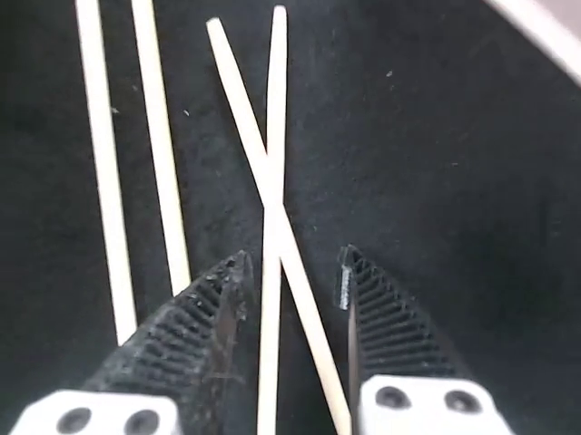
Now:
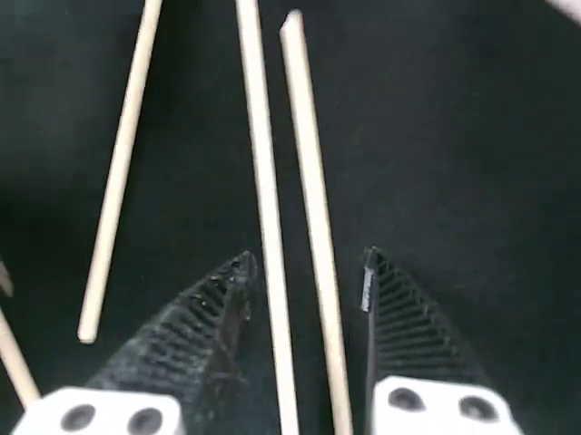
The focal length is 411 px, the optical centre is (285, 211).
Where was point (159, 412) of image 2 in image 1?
on the gripper
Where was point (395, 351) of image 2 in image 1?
on the gripper
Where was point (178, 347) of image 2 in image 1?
on the gripper
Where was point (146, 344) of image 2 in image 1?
on the gripper
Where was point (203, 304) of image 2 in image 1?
on the gripper
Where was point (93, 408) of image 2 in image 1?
on the gripper
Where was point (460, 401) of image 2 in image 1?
on the gripper
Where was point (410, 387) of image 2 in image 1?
on the gripper
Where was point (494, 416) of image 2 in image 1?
on the gripper
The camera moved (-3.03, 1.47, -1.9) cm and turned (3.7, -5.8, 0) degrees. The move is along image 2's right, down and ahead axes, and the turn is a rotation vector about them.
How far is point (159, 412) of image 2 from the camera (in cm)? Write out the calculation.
Same point in image 1: it moves with the camera, so can't triangulate
Depth by eye: about 7.5 cm
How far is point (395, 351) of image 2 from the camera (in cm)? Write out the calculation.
Same point in image 1: it moves with the camera, so can't triangulate
Depth by eye: about 9.3 cm
